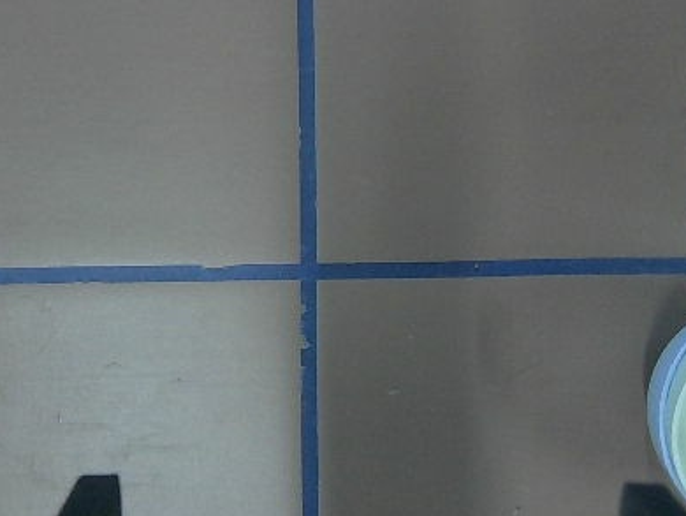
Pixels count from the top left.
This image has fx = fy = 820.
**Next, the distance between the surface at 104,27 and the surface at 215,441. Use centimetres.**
roughly 26.0cm

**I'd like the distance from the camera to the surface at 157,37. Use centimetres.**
roughly 48.0cm

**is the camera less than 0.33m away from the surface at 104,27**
no

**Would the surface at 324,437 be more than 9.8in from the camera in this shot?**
yes

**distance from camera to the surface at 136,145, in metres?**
roughly 0.483m

